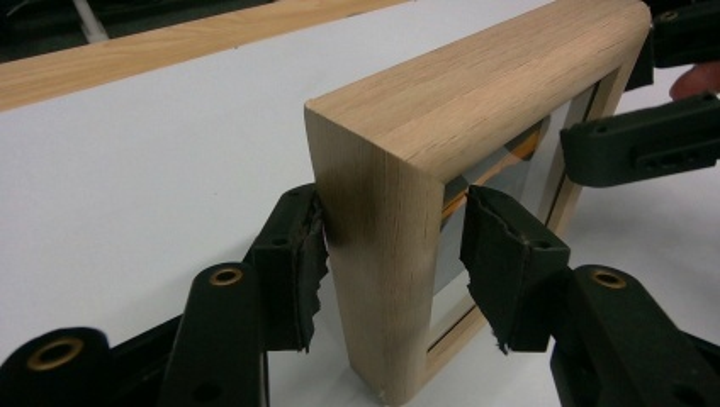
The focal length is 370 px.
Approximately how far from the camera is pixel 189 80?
0.885 feet

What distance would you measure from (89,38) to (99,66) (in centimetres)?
136.5

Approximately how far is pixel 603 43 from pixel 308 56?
245 mm

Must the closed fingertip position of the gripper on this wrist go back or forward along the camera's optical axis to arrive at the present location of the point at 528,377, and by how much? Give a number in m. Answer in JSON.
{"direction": "forward", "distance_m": 0.048}

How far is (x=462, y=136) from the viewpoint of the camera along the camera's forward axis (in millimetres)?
72

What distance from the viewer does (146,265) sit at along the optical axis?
0.18 meters

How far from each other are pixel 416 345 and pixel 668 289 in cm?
17.4

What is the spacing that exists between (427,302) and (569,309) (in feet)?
0.13

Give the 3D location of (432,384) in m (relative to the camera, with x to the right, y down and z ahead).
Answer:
(0.031, 0.077, 0.157)

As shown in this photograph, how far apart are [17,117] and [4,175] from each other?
0.05 m

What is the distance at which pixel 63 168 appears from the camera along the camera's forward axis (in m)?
0.21

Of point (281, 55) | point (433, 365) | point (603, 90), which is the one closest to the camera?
point (603, 90)

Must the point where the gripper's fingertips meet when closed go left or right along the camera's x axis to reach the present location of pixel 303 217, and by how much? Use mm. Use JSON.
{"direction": "left", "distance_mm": 22}

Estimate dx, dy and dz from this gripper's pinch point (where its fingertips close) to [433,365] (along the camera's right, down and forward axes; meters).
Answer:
(0.019, 0.056, 0.029)

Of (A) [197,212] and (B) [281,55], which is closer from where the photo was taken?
(A) [197,212]

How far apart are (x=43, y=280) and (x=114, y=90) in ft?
0.48

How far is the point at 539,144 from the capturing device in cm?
11.8

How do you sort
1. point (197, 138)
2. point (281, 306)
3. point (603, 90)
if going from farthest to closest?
1. point (197, 138)
2. point (603, 90)
3. point (281, 306)

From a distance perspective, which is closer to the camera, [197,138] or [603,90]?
[603,90]

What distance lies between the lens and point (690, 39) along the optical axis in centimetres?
14.1

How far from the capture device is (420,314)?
0.320 ft

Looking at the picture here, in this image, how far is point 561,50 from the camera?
0.09 m

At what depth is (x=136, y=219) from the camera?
19.3 cm

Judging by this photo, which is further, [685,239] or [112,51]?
[112,51]

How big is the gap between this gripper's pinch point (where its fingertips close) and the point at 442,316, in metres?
0.04

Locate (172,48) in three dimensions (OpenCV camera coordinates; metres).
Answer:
(-0.168, -0.140, 0.328)

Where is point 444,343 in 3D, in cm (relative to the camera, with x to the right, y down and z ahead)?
(3.2, 5.3, 14.0)
